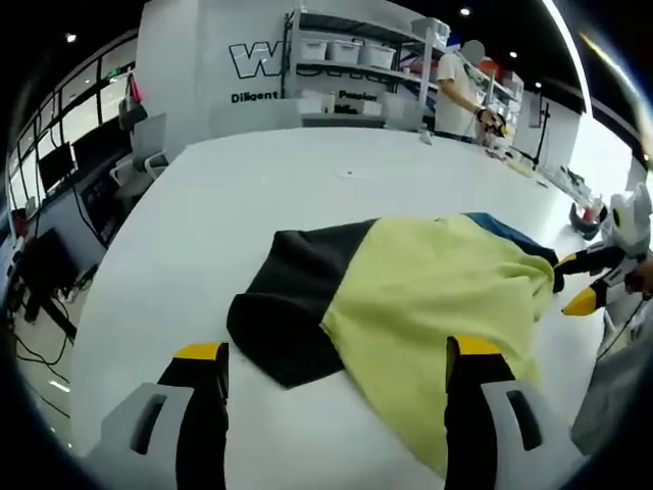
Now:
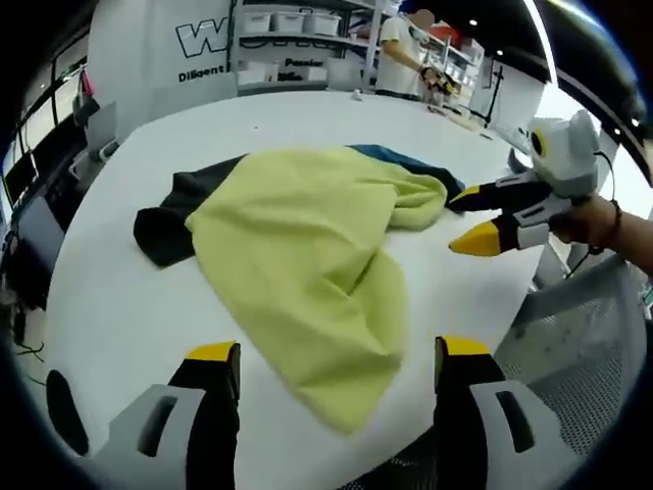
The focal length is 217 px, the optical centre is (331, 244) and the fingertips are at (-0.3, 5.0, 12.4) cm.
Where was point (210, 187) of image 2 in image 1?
[339, 265]
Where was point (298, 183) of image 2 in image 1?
[438, 267]
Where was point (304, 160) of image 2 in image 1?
[435, 235]
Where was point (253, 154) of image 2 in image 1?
[381, 222]
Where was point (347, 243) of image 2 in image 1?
[513, 356]
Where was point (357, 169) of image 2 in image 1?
[481, 248]
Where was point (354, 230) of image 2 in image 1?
[516, 339]
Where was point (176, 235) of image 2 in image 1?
[300, 335]
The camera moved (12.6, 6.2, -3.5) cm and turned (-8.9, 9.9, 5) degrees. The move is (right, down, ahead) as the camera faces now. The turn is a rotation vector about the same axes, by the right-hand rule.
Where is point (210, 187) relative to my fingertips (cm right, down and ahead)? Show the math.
Match in image 1: (339, 265)
Lens distortion: too large to triangulate
Depth by eye ≈ 24.1 cm
Right of the camera ≈ -15.6 cm
Down from the camera ≈ -7.4 cm
Offset = (right, down, depth) − fingertips = (-15.6, -7.4, 24.1) − (-0.3, 5.0, 12.4) = (-15.3, -12.4, 11.7) cm
Between the fingers? no
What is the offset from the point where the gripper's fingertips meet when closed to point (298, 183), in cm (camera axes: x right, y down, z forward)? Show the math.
Match in image 1: (438, 267)
Lens distortion: too large to triangulate
Depth by eye ≈ 27.5 cm
Right of the camera ≈ -4.4 cm
Down from the camera ≈ -8.1 cm
Offset = (right, down, depth) − fingertips = (-4.4, -8.1, 27.5) − (-0.3, 5.0, 12.4) = (-4.1, -13.1, 15.1) cm
Between the fingers? no
